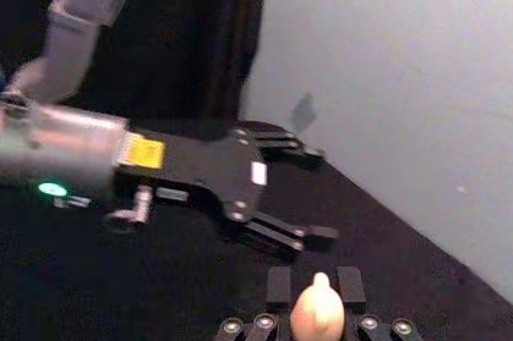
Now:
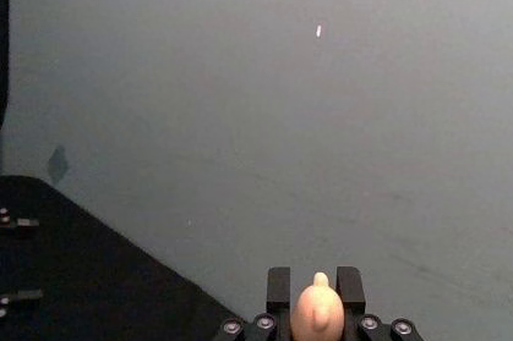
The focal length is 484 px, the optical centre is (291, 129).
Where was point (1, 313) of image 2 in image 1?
[297, 246]
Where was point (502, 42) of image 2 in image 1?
out of view
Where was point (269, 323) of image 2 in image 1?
on the gripper
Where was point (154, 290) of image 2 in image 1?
[414, 259]
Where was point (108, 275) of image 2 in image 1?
[361, 232]
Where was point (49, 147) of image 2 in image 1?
[296, 95]
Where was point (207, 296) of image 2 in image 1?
[476, 279]
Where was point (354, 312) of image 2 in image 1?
on the gripper
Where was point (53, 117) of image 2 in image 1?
[303, 64]
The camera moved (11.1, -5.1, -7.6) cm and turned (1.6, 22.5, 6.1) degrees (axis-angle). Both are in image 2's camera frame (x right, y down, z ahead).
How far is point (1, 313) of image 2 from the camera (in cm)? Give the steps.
Same point in image 1: (297, 246)
Lens distortion: small
Corrected for the turn = (297, 246) rotated by (-1.6, -22.5, -6.1) degrees = (112, 279)
Shift in x = 112 − 1 = 111 px
Pixels from centre = 112 − 291 = -179 px
Depth = (focal length × move right − pixels from centre × move ahead) / shift = (484 × 11.1 − (-179) × (-7.6)) / 111 = (5372.4 − 1360.4) / 111 = 4012 / 111 = 36.1 cm
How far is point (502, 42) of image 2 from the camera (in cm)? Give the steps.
Same point in image 1: out of view, so can't triangulate
Estimated depth ≈ 40.4 cm
